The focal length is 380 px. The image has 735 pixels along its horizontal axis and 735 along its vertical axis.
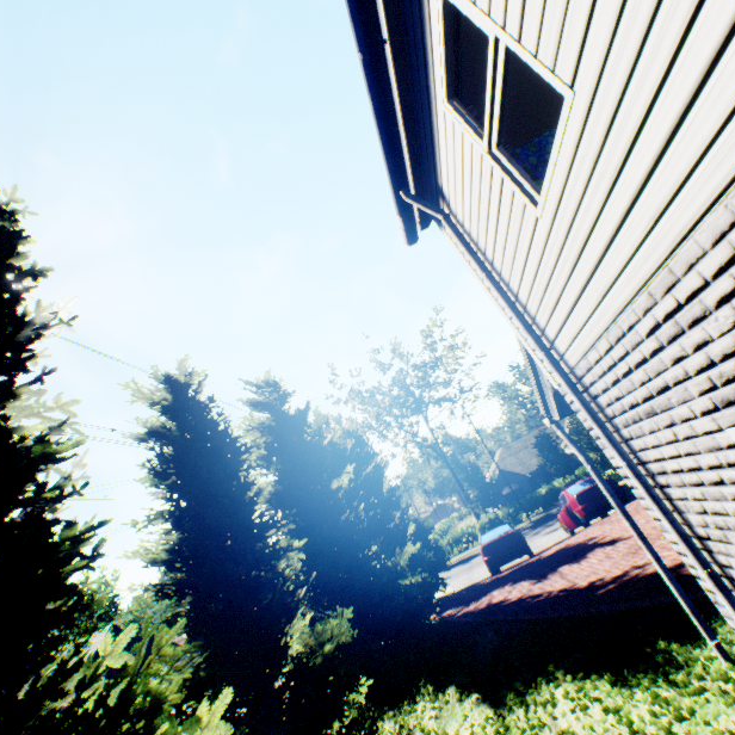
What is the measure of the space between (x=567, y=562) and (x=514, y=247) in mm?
10177

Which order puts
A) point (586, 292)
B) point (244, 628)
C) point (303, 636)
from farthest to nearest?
point (303, 636) → point (244, 628) → point (586, 292)

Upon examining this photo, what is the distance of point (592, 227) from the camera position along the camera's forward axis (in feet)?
8.38

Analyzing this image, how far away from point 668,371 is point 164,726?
5356mm

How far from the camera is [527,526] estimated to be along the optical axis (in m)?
32.1

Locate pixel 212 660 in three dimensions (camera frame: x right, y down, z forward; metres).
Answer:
(-2.60, 4.92, 6.34)

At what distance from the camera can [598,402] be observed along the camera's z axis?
3780mm

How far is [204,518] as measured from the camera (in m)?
7.42

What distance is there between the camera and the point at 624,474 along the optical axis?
406 centimetres

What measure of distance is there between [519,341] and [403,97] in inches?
125

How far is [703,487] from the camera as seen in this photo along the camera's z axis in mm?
2867

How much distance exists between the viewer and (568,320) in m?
3.50

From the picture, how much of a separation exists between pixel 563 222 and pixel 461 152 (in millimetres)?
1529

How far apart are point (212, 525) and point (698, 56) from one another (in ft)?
26.1

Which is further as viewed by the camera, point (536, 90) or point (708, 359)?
point (536, 90)

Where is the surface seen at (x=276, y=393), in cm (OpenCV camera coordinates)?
(-361, 103, 1509)

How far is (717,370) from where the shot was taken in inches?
85.7

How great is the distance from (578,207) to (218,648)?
26.0 feet

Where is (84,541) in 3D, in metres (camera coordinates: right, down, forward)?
(-2.77, 1.70, 3.70)

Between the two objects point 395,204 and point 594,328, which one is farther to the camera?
point 395,204

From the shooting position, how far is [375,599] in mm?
10999

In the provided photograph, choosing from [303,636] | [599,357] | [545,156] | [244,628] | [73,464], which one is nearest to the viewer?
[599,357]

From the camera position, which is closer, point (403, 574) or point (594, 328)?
point (594, 328)
